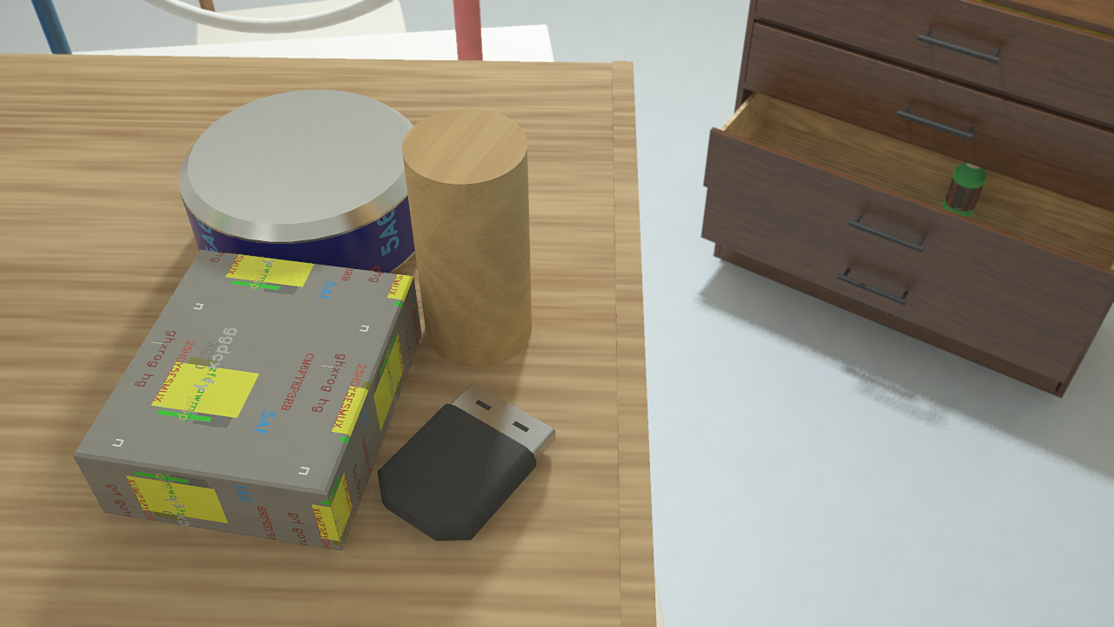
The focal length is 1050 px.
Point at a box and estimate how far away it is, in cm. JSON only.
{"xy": [257, 400], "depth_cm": 29.5}
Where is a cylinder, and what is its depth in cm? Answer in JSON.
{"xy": [471, 233], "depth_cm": 30.0}
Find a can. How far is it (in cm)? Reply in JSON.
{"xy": [303, 182], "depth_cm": 35.3}
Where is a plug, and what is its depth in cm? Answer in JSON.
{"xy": [463, 465], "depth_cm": 30.3}
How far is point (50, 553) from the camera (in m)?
0.293
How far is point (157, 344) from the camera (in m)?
0.309
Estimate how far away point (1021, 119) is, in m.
1.789
